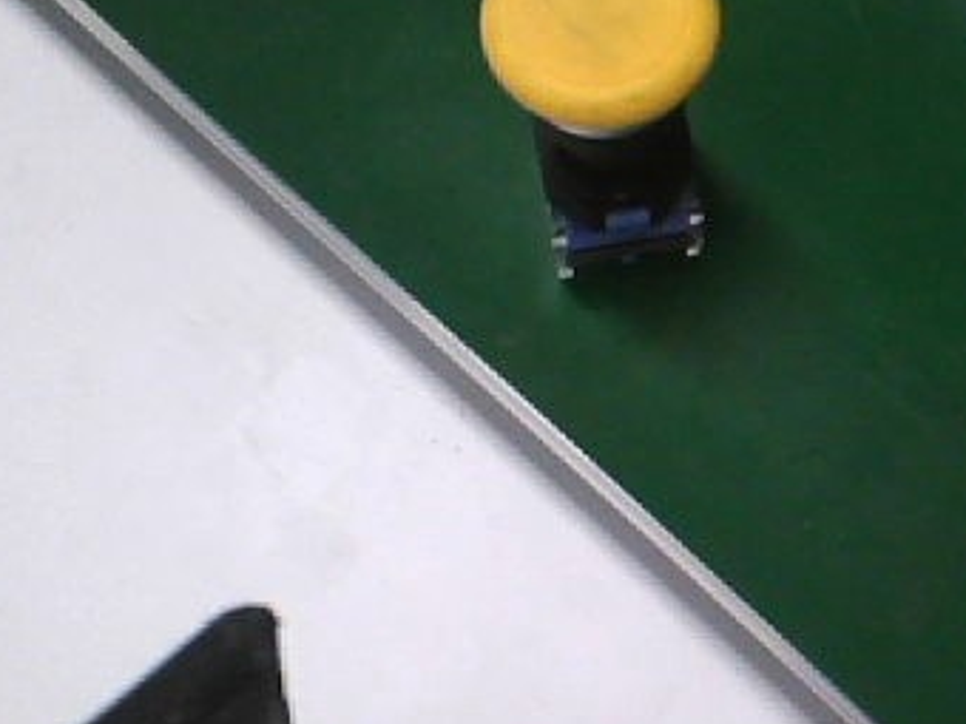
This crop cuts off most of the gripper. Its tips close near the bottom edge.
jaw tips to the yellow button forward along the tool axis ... 118 mm
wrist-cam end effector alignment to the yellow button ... left: 17 mm and up: 40 mm
